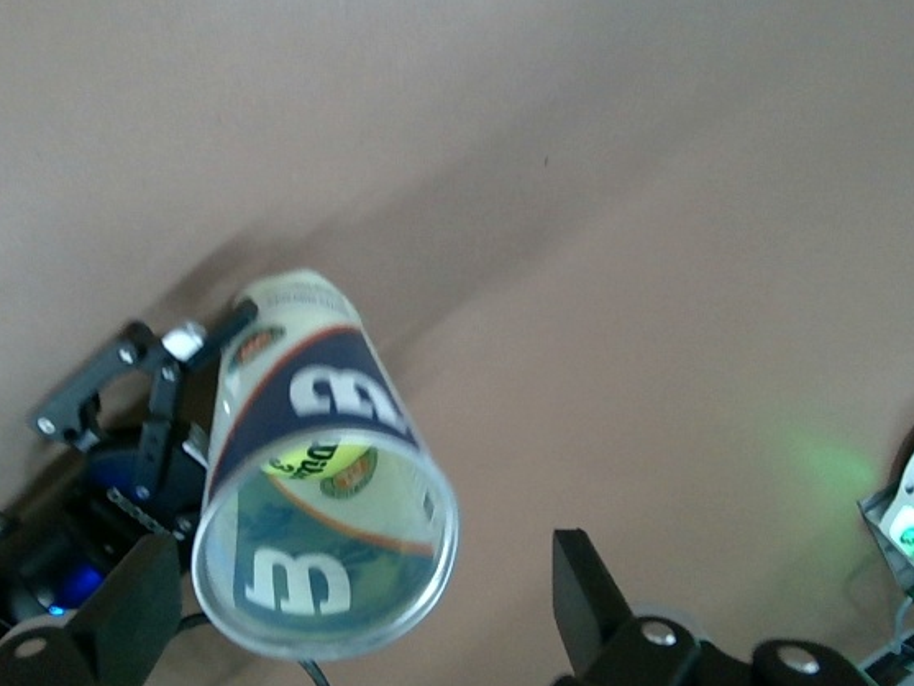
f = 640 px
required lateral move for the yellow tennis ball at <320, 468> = Left
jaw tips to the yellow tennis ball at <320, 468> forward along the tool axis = 2.6in
